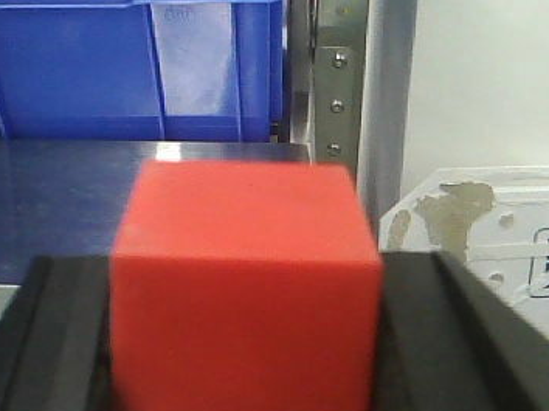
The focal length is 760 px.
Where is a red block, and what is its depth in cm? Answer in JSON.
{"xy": [248, 267], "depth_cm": 8.8}
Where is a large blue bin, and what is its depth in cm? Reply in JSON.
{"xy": [152, 42], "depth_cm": 57.5}
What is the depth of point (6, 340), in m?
0.09
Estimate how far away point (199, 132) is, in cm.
61.9
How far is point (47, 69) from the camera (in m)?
0.60
